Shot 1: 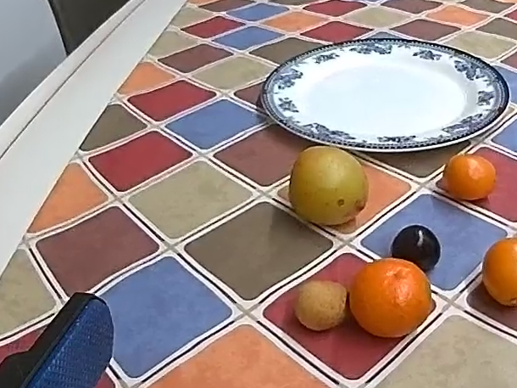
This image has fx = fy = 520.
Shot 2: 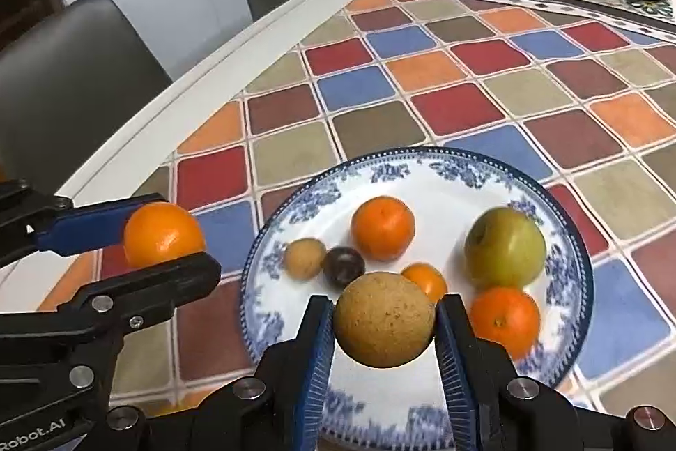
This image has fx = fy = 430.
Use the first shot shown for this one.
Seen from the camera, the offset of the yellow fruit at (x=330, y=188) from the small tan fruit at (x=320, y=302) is 0.2 in right, 2.0 in up and 2.1 in forward.
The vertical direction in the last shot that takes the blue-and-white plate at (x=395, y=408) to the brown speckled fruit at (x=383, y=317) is up.
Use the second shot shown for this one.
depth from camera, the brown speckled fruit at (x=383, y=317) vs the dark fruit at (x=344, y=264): closer
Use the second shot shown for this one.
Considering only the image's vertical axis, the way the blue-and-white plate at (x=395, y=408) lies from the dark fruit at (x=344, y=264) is down.
